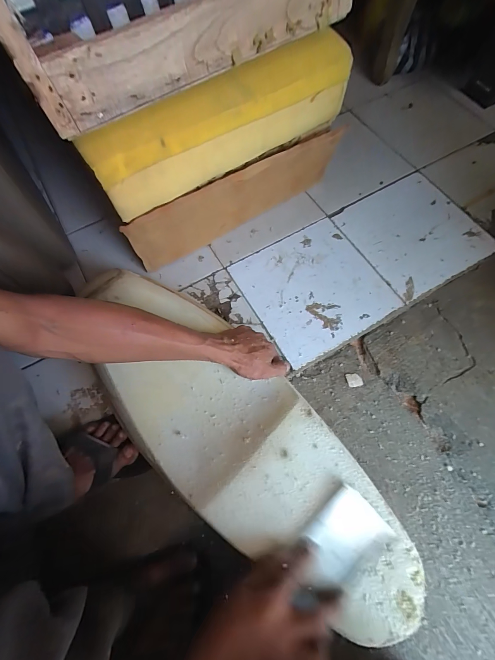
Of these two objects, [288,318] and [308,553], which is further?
[288,318]

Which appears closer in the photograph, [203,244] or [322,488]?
[322,488]

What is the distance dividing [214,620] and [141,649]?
0.185m

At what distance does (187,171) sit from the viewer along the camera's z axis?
1.731 ft

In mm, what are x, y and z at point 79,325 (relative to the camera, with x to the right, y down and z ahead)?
(-185, -4, 334)

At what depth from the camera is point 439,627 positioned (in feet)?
1.491

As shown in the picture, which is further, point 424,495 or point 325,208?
point 325,208

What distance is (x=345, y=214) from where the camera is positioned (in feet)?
2.469

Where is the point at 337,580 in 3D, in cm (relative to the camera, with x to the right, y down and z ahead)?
(11.3, 31.6, 38.2)

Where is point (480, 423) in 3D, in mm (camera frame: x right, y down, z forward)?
(433, 174, 564)

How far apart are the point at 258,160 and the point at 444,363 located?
0.551 meters

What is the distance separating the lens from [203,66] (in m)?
0.421

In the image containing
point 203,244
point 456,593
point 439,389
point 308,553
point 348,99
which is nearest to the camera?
point 308,553

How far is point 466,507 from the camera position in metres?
0.513

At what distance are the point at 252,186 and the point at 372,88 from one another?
2.225ft

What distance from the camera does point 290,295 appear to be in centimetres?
67.2

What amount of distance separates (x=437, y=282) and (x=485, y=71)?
26.82 inches

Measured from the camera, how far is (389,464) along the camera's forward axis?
0.546 metres

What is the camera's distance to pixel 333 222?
0.742 meters

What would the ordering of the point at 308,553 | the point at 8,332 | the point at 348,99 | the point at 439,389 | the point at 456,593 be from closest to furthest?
1. the point at 8,332
2. the point at 308,553
3. the point at 456,593
4. the point at 439,389
5. the point at 348,99

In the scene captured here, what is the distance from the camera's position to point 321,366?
24.55 inches

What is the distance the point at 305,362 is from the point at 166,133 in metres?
0.467

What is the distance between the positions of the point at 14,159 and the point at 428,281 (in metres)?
1.012
